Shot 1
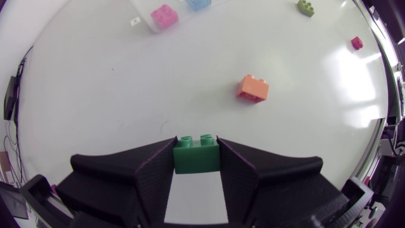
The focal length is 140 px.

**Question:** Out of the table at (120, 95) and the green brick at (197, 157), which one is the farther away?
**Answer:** the table

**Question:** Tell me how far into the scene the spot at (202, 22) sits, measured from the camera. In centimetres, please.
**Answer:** 20 centimeters

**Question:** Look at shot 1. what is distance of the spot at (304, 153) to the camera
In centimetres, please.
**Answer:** 16 centimeters

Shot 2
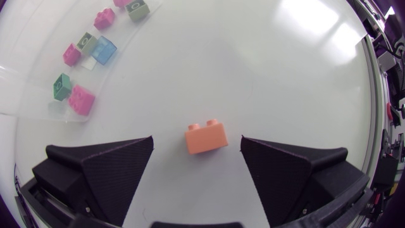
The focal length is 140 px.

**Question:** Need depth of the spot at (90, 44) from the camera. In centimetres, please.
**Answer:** 17 centimeters

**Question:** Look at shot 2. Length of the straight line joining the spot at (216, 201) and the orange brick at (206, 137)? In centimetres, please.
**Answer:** 8 centimeters

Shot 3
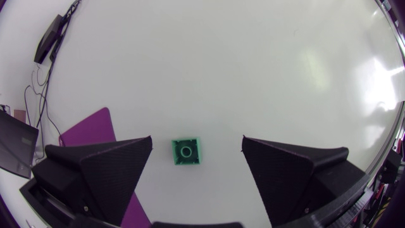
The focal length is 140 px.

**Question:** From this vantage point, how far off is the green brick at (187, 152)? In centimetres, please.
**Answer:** 17 centimeters

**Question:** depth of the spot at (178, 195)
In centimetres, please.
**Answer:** 18 centimeters

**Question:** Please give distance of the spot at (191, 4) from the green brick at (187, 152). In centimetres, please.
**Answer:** 24 centimeters

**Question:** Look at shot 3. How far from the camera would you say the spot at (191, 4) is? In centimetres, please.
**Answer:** 21 centimeters

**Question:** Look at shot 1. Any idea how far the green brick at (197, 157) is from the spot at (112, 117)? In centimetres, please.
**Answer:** 16 centimeters

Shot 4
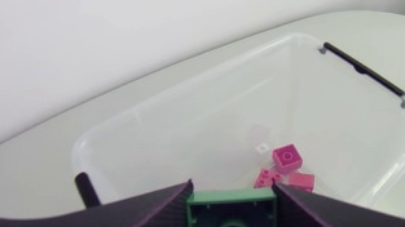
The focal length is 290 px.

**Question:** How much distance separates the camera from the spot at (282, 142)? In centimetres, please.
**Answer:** 42 centimeters

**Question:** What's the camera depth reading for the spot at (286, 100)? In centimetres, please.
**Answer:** 37 centimeters

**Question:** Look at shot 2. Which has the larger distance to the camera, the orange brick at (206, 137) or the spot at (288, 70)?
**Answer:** the spot at (288, 70)

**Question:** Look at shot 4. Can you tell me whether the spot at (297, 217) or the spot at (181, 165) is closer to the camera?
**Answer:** the spot at (297, 217)

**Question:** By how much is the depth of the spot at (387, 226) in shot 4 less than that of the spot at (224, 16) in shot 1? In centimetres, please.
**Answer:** 15 centimeters

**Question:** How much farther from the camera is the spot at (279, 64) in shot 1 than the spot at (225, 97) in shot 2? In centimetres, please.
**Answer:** 4 centimeters

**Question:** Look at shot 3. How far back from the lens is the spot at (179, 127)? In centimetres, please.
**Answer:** 19 centimeters

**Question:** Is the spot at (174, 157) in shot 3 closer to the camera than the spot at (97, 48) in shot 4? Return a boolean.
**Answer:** true

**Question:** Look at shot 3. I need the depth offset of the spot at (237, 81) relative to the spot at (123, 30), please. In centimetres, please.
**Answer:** -6 centimeters

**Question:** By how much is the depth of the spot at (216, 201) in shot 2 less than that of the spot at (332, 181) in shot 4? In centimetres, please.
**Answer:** 25 centimeters

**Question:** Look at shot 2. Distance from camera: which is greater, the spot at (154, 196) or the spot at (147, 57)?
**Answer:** the spot at (147, 57)

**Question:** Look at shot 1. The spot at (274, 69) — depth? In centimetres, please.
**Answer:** 18 centimeters

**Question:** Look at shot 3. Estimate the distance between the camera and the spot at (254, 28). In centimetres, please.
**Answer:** 19 centimeters

